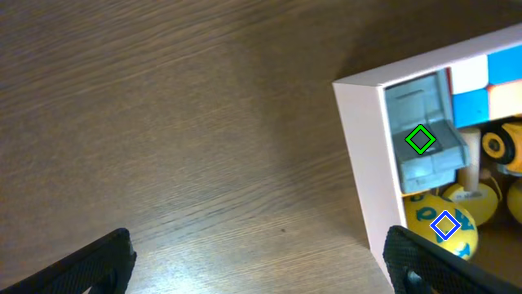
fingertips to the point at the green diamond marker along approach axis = 4 in
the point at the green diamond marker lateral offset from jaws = 4 in to the right
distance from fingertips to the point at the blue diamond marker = 7 in
